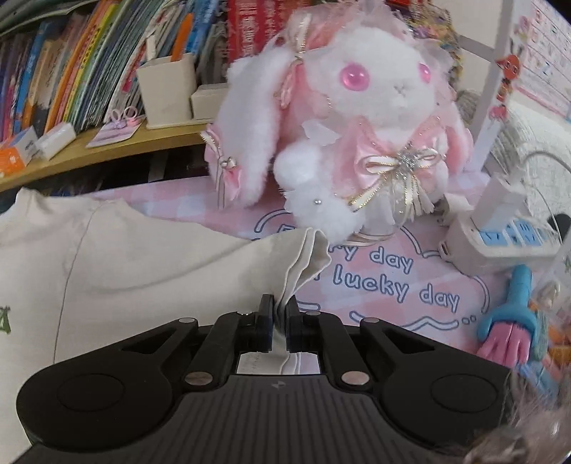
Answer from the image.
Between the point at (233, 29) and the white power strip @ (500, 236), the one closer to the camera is the white power strip @ (500, 236).
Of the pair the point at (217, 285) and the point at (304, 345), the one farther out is the point at (217, 285).
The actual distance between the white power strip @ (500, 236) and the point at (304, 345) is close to 20.2 cm.
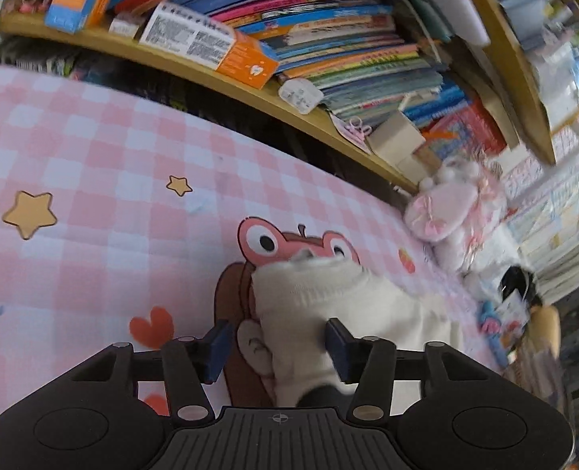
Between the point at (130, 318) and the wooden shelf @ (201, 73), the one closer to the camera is the point at (130, 318).
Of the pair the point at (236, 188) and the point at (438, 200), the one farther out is the point at (438, 200).
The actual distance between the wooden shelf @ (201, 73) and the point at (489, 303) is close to 59.6 cm.
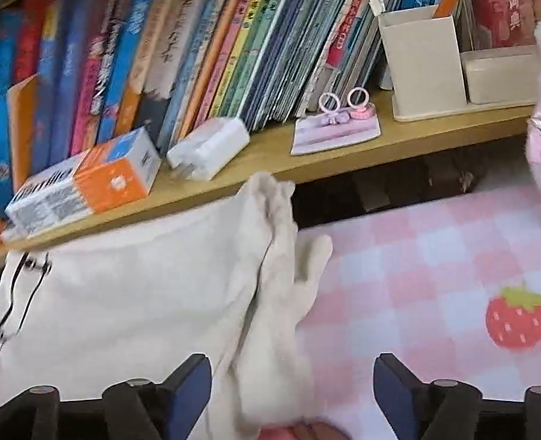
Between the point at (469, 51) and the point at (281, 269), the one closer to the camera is the point at (281, 269).
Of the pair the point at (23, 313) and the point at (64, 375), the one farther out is the point at (23, 313).
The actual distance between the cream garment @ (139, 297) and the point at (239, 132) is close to 15.2 cm.
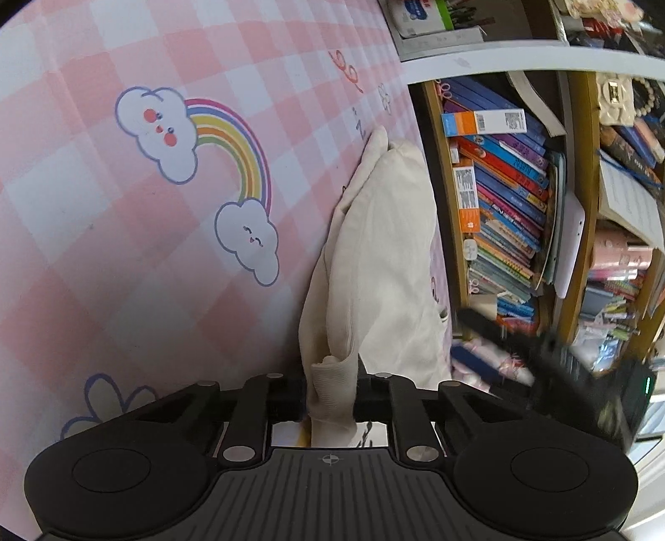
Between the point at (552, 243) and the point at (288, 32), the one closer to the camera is the point at (288, 32).
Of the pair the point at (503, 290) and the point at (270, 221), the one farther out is the point at (503, 290).
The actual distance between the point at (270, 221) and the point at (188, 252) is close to 5.0 cm.
